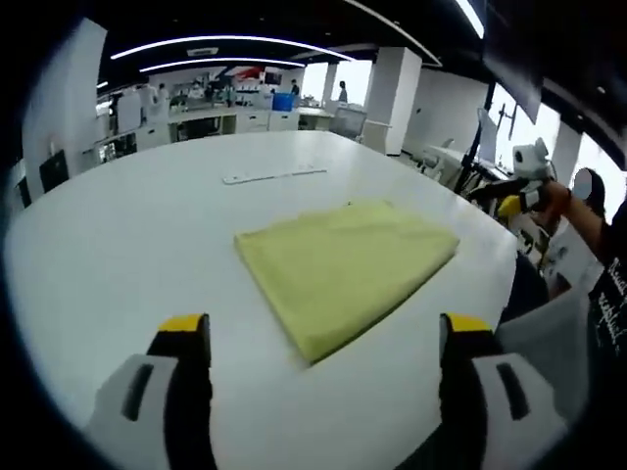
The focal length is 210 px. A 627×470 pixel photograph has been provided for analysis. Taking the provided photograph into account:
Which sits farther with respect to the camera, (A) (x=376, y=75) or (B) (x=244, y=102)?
(B) (x=244, y=102)

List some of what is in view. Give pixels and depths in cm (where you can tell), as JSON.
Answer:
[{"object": "pale yellow garment", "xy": [344, 269], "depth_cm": 29.1}, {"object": "white pillar", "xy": [402, 97], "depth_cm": 339.6}, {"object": "white table", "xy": [118, 245]}]

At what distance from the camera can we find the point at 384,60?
3.11m

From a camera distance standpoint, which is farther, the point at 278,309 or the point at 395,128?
the point at 395,128

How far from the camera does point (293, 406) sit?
0.452 feet

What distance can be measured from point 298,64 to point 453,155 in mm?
6314

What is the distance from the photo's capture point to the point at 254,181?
483mm

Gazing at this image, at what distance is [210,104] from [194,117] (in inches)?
59.68

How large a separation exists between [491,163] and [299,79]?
7.10 meters

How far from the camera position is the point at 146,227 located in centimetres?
28.5

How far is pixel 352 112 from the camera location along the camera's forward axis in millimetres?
2488

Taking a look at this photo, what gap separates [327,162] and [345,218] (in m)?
0.35

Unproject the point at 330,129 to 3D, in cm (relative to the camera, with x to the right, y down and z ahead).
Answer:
(12.0, -146.7, 271.4)

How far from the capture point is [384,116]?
3.70 metres

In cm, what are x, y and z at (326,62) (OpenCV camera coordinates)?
(14.4, -547.5, 499.9)

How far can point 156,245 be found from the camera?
0.853ft

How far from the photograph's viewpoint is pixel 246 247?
0.30m

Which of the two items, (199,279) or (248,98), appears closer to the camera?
(199,279)
